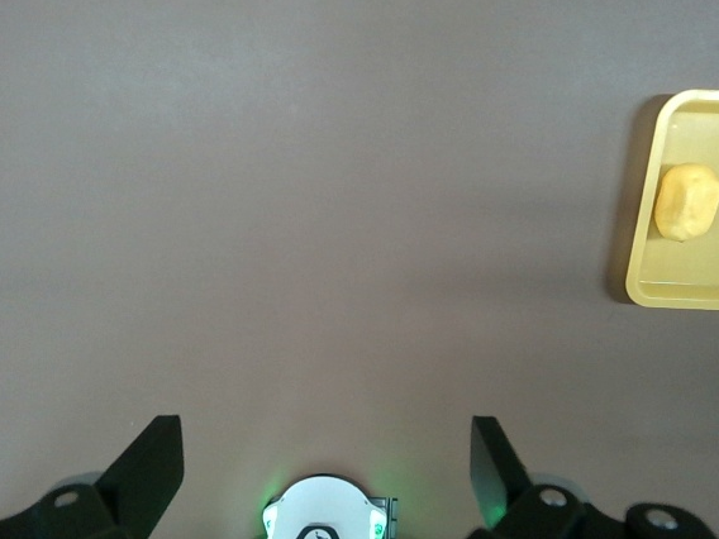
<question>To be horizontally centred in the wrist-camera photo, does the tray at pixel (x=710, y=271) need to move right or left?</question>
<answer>left</answer>
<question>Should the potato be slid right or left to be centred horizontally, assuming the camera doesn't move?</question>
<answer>left</answer>
